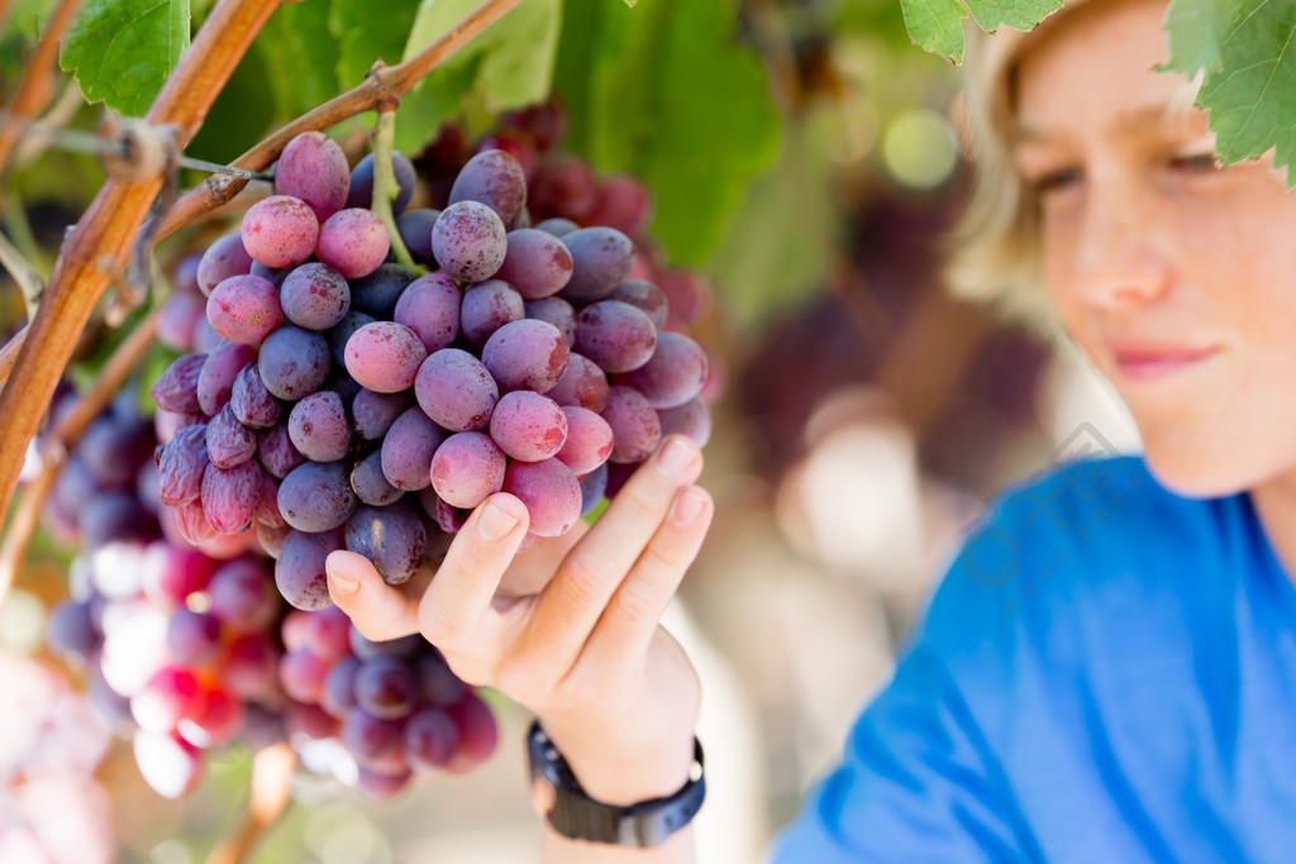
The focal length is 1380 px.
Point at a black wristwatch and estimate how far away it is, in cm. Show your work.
Position in the image: (601, 815)
Edges: (532, 784), (690, 820)
Apparent span = √((690 - 532)² + (820 - 784)²) = 162 px
Physical span ≈ 5.8 cm
Depth = focal length · physical span / apparent span = 1380 · 5.8 / 162 = 49.4 cm
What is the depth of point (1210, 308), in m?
0.49
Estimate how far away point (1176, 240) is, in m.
0.49
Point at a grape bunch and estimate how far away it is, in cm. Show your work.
Position in the image: (414, 370)
Edges: (161, 409), (690, 338)
Apparent span = √((690 - 161)² + (409 - 338)²) = 534 px
Physical span ≈ 13.5 cm
Depth = focal length · physical span / apparent span = 1380 · 13.5 / 534 = 34.9 cm
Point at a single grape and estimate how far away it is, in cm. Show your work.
Position in the image: (314, 173)
Edges: (295, 138), (334, 210)
Apparent span = √((334 - 295)² + (210 - 138)²) = 82 px
Physical span ≈ 2.1 cm
Depth = focal length · physical span / apparent span = 1380 · 2.1 / 82 = 35.3 cm
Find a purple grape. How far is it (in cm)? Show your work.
Position in the image: (670, 372)
Edges: (642, 392), (701, 348)
Apparent span = √((701 - 642)² + (392 - 348)²) = 74 px
Physical span ≈ 2.1 cm
Depth = focal length · physical span / apparent span = 1380 · 2.1 / 74 = 39.2 cm
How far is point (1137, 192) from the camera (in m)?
0.50
